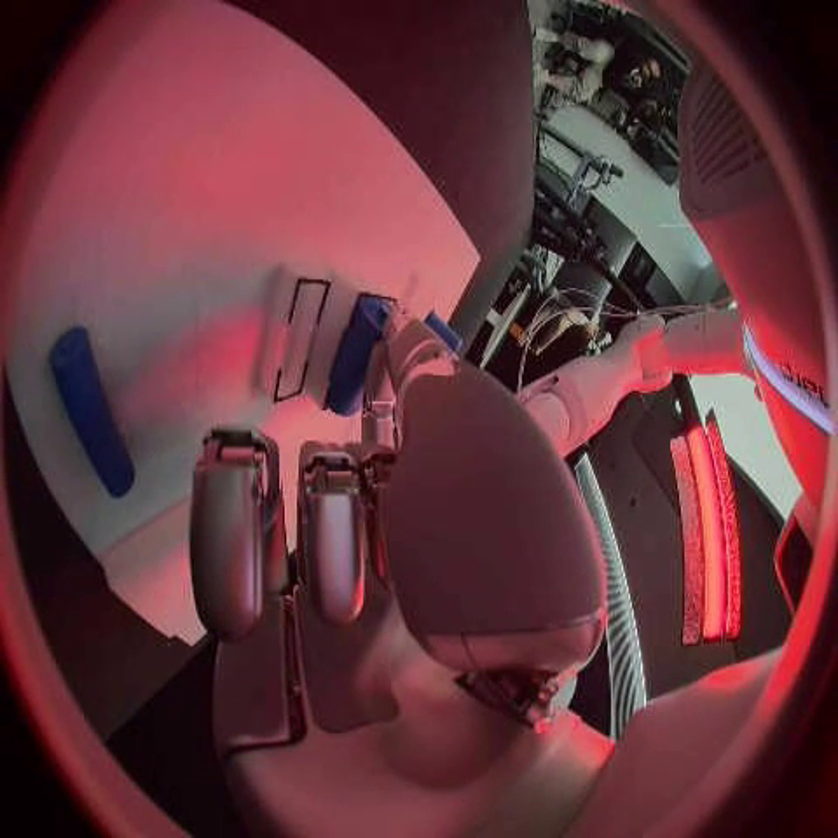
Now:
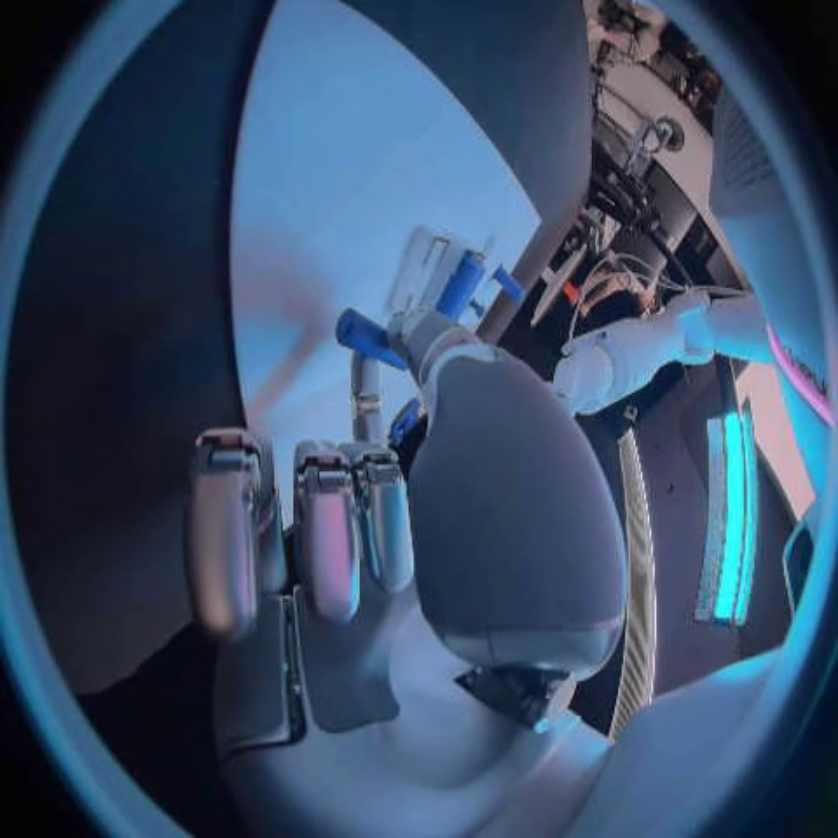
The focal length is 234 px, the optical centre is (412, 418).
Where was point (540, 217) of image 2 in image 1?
[480, 255]
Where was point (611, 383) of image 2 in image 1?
[569, 429]
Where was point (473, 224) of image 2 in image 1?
[383, 260]
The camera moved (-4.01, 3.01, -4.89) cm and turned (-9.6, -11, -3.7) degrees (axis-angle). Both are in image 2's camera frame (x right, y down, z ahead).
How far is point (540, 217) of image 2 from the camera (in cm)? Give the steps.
In image 1: (480, 255)
Lens distortion: too large to triangulate
Depth ≈ 26.8 cm
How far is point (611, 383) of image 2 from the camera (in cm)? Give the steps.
In image 1: (569, 429)
Lens distortion: too large to triangulate
Depth ≈ 32.1 cm
